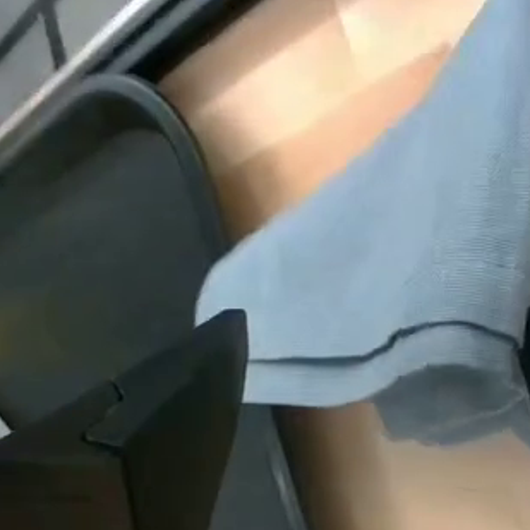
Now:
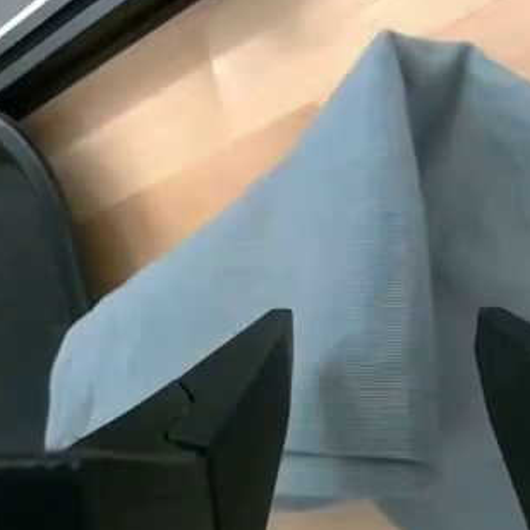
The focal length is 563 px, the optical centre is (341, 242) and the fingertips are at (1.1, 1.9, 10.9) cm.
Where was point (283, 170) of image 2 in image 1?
[418, 110]
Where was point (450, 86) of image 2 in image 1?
out of view
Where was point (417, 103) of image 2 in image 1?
out of view
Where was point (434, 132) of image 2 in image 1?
out of view
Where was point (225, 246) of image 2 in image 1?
[357, 188]
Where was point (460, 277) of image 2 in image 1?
out of view
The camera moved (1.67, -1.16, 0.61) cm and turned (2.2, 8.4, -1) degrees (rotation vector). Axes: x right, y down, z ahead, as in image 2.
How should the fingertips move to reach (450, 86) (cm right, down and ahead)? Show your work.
Match in image 1: out of view, so can't triangulate
Estimated depth ≈ 13.9 cm
Right of the camera = (x - centre x) · depth / focal length = (450 - 341) · 13.9 / 563 = 2.7 cm
Down from the camera = (y - centre y) · depth / focal length = (86 - 242) · 13.9 / 563 = -3.9 cm
Offset = (right, down, depth) - fingertips = (2.7, -3.9, 13.9) - (1.1, 1.9, 10.9) = (1.6, -5.8, 3.0) cm
Is that point where the fingertips would close? no
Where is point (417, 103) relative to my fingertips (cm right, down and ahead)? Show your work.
Match in image 1: out of view, so can't triangulate
Estimated depth ≈ 14.0 cm
Right of the camera = (x - centre x) · depth / focal length = (417 - 341) · 14.0 / 563 = 1.9 cm
Down from the camera = (y - centre y) · depth / focal length = (103 - 242) · 14.0 / 563 = -3.5 cm
Offset = (right, down, depth) - fingertips = (1.9, -3.5, 14.0) - (1.1, 1.9, 10.9) = (0.8, -5.4, 3.1) cm
Is that point where the fingertips would close? no
